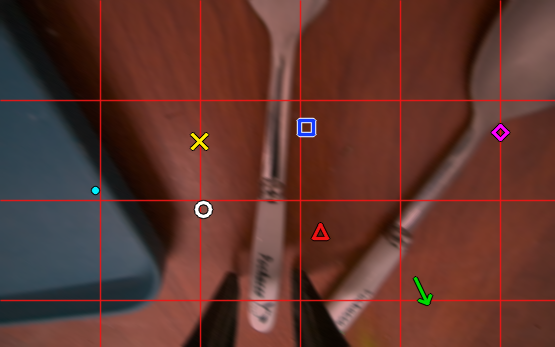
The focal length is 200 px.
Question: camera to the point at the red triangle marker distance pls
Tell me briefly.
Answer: It's 8.5 centimetres away.

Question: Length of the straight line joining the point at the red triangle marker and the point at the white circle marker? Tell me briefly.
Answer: I'd say 4.8 centimetres.

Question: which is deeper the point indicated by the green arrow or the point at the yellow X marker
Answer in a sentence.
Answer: The point indicated by the green arrow lies farther out.

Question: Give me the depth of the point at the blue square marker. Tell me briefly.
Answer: Approximately 6.3 centimetres.

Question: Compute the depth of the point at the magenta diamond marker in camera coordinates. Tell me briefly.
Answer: Around 6.6 centimetres.

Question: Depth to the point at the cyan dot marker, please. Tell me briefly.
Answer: 6.8 centimetres.

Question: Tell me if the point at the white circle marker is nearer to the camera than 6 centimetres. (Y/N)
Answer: N

